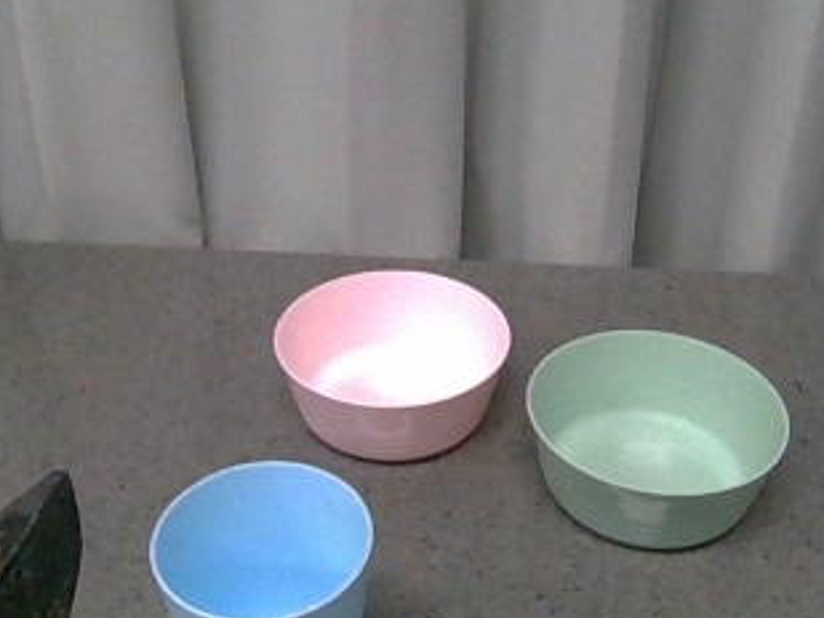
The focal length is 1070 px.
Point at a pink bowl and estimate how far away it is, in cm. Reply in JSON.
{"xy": [390, 355], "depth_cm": 58.7}
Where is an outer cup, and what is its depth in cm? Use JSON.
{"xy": [260, 550], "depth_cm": 41.1}
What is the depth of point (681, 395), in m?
0.532
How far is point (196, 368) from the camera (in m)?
0.587
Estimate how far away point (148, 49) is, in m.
0.629
